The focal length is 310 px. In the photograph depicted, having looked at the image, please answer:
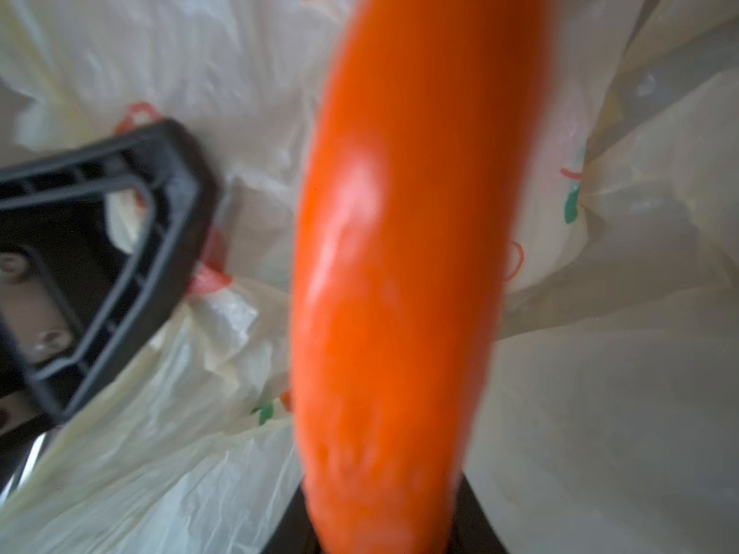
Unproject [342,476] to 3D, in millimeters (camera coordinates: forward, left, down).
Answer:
(62, 5, 37)

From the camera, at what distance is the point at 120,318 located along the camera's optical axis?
0.072 m

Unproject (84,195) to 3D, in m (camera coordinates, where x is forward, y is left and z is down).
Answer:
(0.067, 0.061, -0.016)

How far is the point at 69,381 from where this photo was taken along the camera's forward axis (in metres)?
0.079

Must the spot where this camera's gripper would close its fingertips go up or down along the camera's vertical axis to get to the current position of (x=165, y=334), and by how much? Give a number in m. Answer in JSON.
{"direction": "up", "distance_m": 0.035}

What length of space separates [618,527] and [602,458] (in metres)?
0.026

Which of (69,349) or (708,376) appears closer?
(69,349)

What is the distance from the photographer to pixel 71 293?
8.1 cm

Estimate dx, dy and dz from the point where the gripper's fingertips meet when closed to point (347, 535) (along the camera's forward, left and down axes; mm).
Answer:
(-36, 5, -3)

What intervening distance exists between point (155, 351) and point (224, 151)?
0.056 meters

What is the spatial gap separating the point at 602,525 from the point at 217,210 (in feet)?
0.681

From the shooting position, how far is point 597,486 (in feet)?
0.501

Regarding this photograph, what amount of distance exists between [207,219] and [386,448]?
2.22 inches

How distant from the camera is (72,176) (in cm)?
6.4

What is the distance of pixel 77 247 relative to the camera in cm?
8.5

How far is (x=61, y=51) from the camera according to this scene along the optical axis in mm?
65

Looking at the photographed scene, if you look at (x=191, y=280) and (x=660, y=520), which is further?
(x=660, y=520)

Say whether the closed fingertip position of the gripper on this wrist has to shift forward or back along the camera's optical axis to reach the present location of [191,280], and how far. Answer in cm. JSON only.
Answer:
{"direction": "back", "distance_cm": 2.1}

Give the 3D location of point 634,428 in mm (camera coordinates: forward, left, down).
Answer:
(144, -126, 67)

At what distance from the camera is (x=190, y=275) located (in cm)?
7.3

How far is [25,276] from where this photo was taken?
8.2 cm

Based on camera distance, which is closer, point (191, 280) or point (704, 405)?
point (191, 280)

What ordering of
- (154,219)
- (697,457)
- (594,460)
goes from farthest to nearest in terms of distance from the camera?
(594,460) > (697,457) > (154,219)

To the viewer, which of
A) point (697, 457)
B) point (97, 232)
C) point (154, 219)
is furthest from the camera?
point (697, 457)

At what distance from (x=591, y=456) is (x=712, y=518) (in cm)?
4.4

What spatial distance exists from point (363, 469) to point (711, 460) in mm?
152

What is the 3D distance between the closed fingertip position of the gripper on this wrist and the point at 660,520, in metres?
0.135
